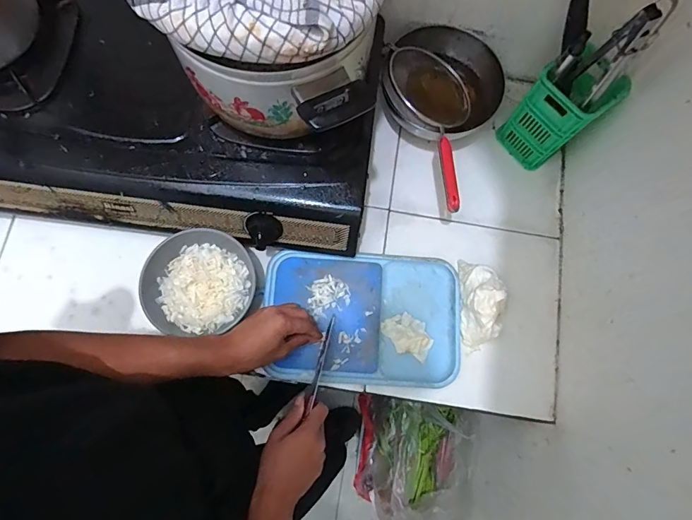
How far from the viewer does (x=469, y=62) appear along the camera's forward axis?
70.6cm

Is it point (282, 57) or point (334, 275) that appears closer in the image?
point (282, 57)

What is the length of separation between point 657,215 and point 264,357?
0.517 meters

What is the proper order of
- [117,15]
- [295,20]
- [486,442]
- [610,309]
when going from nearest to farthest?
[295,20] → [610,309] → [117,15] → [486,442]

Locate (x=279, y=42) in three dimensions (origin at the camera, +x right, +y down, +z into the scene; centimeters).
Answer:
(-5.7, -18.7, 34.8)

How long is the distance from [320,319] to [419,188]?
0.939 ft

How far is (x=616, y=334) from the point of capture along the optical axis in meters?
0.521

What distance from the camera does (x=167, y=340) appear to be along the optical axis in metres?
0.492

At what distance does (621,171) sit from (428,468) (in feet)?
2.543

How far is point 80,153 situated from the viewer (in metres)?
0.553

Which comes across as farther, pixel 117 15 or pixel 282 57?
pixel 117 15

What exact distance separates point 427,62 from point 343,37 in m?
0.378

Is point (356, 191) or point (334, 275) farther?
point (334, 275)

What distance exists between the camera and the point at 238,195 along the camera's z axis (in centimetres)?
56.8

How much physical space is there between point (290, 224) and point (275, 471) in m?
0.321

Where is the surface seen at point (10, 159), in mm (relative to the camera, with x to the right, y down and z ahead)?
(-462, -139, 558)

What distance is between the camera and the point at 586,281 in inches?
23.97

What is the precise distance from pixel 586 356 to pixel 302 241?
0.438 metres

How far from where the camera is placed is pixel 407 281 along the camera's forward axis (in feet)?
2.165

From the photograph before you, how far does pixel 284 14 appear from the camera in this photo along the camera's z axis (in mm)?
345

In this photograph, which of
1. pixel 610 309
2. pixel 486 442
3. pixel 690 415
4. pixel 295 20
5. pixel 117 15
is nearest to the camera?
pixel 295 20

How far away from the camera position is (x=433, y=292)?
25.75 inches

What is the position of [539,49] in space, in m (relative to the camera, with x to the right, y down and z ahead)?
(0.332, -0.361, 0.693)
